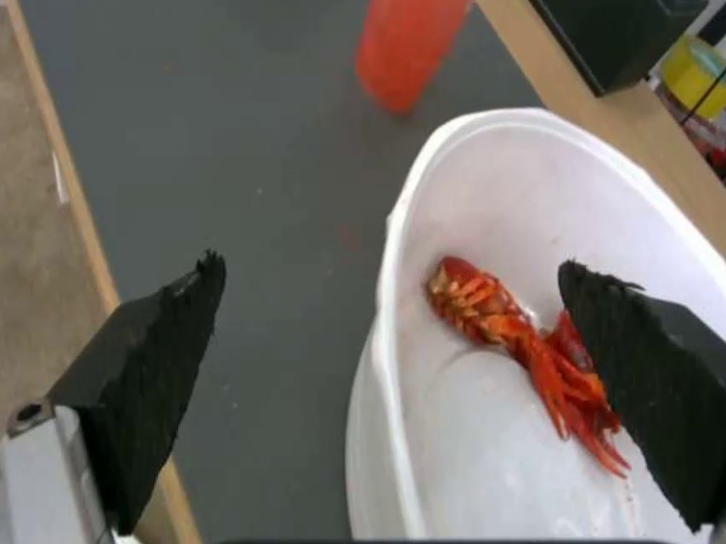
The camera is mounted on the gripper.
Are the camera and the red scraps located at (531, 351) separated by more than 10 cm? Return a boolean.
true
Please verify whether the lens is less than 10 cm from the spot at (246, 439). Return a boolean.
false
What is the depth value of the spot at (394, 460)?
I'd estimate 10.8 cm.
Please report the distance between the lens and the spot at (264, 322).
The depth is 20.3 cm.
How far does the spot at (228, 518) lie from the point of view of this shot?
16.5 cm, roughly.
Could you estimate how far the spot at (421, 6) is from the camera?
It's 25.3 cm away.
